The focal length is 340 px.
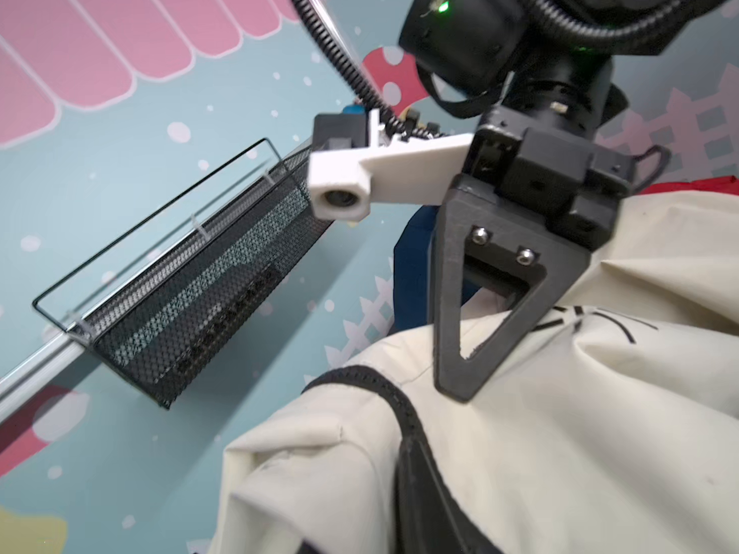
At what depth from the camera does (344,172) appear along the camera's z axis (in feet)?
0.537

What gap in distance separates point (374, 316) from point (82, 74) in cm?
57.6

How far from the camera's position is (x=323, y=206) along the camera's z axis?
0.177m

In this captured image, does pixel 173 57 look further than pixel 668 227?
Yes

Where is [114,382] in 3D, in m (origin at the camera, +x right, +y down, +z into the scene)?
(-0.312, 0.121, 0.428)

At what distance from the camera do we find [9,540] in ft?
1.165

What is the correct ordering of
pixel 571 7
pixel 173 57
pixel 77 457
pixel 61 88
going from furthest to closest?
pixel 173 57
pixel 61 88
pixel 77 457
pixel 571 7

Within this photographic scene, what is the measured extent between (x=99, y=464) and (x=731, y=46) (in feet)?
3.159

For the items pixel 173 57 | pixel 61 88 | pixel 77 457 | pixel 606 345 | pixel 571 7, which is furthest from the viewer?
pixel 173 57

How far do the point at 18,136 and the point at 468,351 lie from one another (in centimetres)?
56.2

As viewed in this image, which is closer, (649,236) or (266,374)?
(649,236)

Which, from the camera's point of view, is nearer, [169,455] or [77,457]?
[77,457]

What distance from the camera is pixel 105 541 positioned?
1.310 feet

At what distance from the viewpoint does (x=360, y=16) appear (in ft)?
2.248

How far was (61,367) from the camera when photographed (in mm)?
372

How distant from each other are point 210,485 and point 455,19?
560mm

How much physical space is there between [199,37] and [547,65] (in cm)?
61.1

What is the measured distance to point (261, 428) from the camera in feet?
0.319

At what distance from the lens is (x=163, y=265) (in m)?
0.444

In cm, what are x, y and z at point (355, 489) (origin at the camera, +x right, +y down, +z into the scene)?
(-0.3, 4.4, 7.6)

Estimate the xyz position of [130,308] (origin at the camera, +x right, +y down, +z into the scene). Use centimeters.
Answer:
(-28.4, 3.4, 41.2)

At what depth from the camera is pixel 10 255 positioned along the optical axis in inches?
15.31

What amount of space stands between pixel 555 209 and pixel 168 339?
320 millimetres
